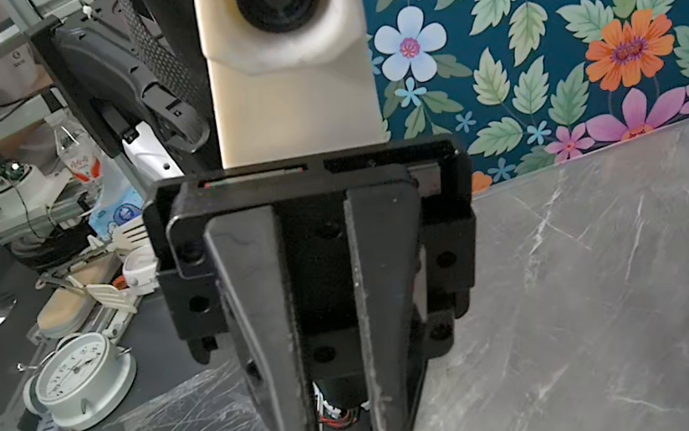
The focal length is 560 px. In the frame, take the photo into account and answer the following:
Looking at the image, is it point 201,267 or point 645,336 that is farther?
point 645,336

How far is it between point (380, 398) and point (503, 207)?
60.6 centimetres

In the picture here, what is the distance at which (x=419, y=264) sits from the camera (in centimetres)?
17.1

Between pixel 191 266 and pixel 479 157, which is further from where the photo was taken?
pixel 479 157

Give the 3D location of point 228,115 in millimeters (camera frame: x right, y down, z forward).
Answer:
(-35, -28, 178)

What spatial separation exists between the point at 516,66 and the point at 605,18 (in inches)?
4.42

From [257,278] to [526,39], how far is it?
652 millimetres

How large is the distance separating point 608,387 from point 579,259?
15.2cm

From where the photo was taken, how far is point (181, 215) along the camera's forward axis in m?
0.162

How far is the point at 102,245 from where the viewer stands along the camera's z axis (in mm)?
910

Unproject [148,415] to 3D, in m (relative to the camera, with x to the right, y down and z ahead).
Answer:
(-0.233, 0.226, 0.669)

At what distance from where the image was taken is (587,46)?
707 mm

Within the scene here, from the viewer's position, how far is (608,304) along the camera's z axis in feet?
1.745

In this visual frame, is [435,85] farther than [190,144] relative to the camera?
Yes

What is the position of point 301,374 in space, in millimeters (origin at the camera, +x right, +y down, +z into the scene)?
(-9, 34, 127)

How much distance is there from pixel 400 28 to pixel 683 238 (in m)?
0.386

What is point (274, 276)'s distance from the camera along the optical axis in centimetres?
14.4

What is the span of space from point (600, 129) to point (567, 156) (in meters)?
0.053

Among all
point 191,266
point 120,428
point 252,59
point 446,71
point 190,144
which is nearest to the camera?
point 252,59

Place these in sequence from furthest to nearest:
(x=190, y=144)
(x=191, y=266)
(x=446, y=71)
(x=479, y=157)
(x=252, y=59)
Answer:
1. (x=479, y=157)
2. (x=446, y=71)
3. (x=190, y=144)
4. (x=191, y=266)
5. (x=252, y=59)

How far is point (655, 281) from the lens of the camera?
53.0 centimetres

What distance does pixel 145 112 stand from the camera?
0.320 meters

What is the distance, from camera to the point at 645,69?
721mm
